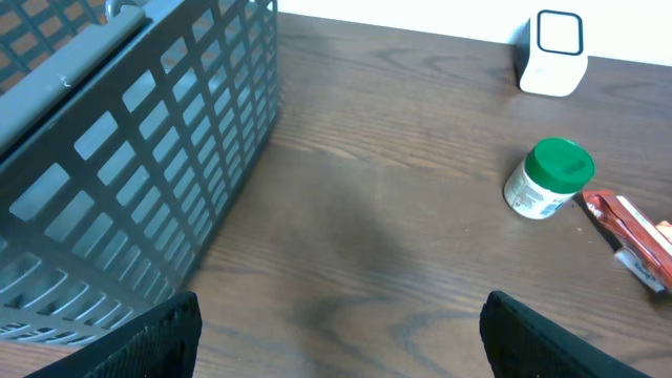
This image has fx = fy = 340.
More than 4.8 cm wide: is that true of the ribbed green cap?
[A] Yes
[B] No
A

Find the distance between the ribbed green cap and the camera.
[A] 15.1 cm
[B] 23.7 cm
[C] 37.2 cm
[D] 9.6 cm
C

